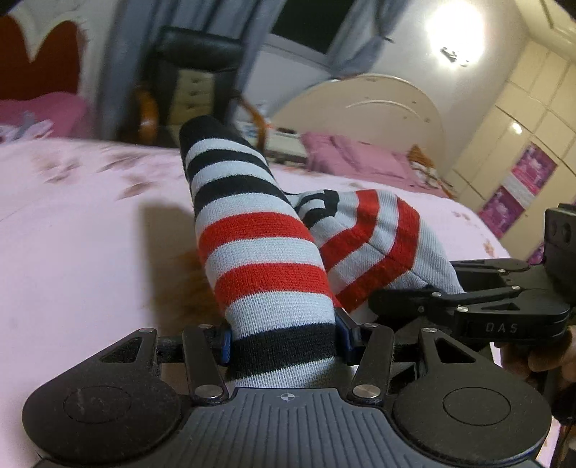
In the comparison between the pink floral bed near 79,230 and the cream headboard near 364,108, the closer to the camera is the pink floral bed.
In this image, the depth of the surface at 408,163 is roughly 2.106 m.
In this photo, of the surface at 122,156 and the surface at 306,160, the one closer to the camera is the surface at 122,156.
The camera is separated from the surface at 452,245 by 0.593 m.
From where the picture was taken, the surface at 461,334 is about 0.142 m away.
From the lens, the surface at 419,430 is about 0.045 m away.
